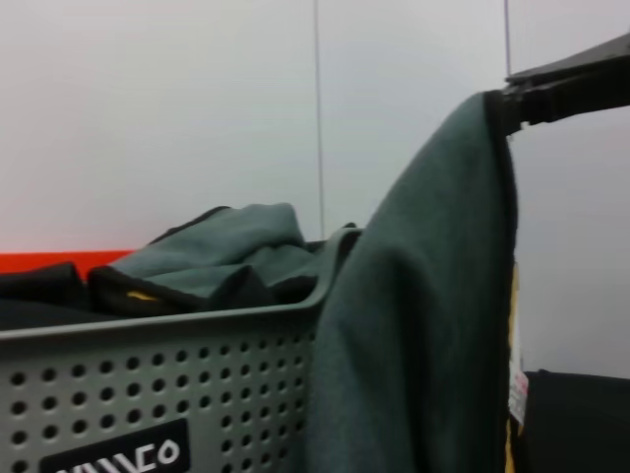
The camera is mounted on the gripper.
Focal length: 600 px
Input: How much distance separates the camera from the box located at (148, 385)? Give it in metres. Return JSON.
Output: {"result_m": 0.241}
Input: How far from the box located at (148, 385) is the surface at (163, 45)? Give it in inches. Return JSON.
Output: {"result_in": 15.4}
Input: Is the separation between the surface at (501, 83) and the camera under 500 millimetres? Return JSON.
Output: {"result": false}
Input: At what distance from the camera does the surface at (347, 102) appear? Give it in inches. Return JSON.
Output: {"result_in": 27.3}
